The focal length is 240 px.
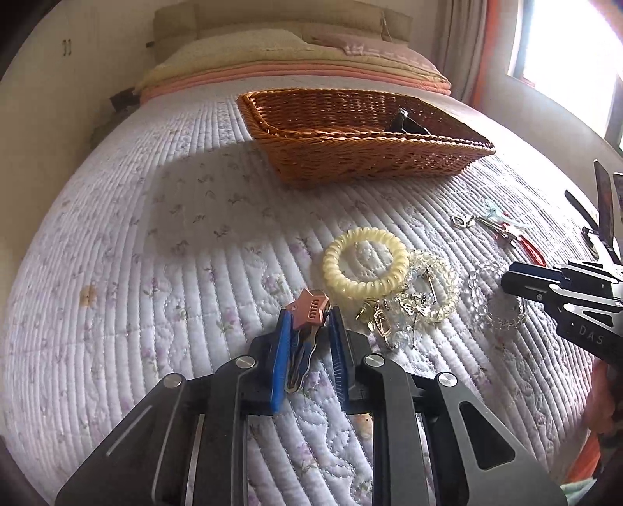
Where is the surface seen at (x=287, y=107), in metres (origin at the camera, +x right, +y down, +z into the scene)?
(-0.031, -0.194, 0.266)

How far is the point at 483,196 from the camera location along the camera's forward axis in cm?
23.9

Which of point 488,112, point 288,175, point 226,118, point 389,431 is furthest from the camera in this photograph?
point 488,112

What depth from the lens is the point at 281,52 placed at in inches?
30.40

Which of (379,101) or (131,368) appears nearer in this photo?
(131,368)

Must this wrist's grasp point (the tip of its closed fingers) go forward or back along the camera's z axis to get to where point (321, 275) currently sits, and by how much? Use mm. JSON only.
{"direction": "forward", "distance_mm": 20}

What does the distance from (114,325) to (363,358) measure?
0.496ft

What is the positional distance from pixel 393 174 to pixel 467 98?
207.8 centimetres

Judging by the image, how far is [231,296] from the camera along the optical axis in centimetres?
13.6

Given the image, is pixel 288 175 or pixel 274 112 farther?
pixel 274 112

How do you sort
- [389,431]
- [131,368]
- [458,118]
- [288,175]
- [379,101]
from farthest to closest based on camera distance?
[458,118]
[379,101]
[288,175]
[131,368]
[389,431]

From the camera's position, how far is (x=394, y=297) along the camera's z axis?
5.32 inches

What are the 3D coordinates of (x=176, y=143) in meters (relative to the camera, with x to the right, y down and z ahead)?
(-0.199, -0.170, 0.285)

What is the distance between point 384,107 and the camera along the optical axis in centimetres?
30.5

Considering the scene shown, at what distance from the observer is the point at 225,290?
13.9cm

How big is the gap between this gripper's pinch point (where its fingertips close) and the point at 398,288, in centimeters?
5.6

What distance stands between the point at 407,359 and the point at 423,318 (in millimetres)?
29

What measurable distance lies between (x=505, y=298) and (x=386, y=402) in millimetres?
160

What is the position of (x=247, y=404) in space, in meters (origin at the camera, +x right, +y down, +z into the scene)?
(-0.020, 0.045, 0.062)

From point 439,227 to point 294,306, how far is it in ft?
0.480

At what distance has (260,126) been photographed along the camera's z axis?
6.07 inches

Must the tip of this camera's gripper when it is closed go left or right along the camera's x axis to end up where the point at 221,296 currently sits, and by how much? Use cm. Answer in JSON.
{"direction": "left", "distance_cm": 5.4}

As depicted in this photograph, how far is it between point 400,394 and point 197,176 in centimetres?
24.9

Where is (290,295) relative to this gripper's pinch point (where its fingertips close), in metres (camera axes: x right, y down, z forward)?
(-0.012, -0.013, 0.009)

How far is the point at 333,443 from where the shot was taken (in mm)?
87

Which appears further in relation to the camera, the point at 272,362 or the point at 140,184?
the point at 140,184

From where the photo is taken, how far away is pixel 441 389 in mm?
57
